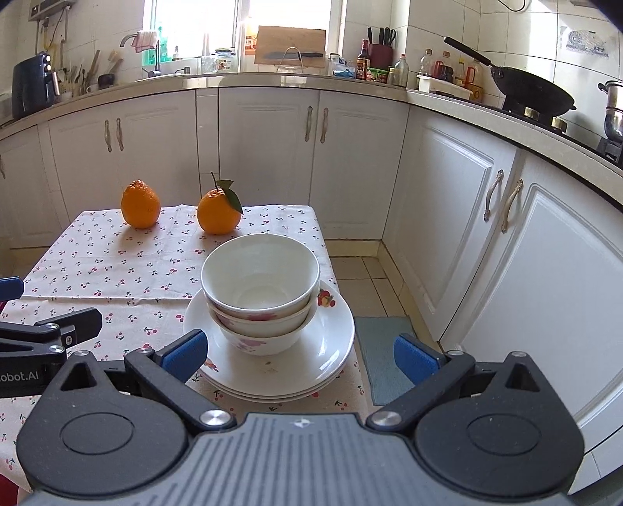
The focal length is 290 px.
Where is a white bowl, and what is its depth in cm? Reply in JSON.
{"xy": [256, 276], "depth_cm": 30.0}
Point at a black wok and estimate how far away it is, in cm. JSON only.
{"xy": [507, 79], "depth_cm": 58.1}
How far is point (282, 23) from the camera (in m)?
1.165
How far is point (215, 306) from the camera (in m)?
0.239
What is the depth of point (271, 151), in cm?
109.0
